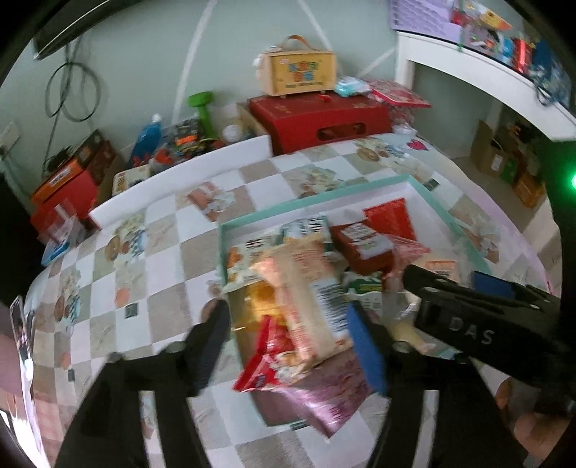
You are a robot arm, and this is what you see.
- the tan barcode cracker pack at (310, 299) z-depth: 0.135 m
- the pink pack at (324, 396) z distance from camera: 0.113 m
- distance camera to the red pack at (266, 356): 0.159 m
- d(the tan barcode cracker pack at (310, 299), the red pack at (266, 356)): 0.066 m
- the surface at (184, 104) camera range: 0.494 m
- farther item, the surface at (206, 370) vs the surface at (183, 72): the surface at (183, 72)
